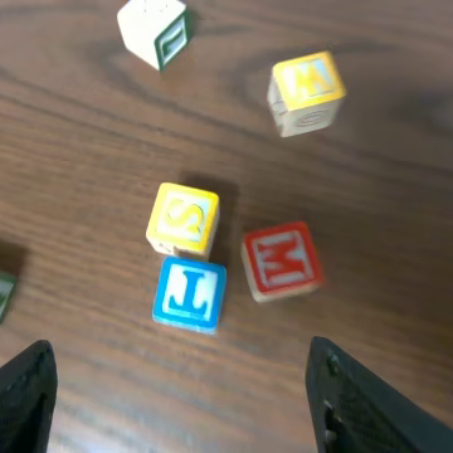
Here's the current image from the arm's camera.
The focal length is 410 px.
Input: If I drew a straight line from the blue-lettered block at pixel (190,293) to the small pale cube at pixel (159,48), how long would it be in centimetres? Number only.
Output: 15.1
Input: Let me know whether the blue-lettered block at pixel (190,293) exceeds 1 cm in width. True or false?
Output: True
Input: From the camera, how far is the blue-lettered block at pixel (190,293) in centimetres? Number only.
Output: 18.8
